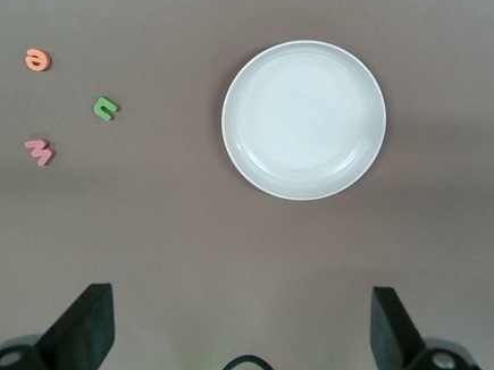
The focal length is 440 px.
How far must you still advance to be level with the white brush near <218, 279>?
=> I don't see any white brush in this image.
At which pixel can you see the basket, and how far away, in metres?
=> I'd need a view that shows the basket, and this one doesn't.
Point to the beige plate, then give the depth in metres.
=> <302, 119>, 0.549 metres
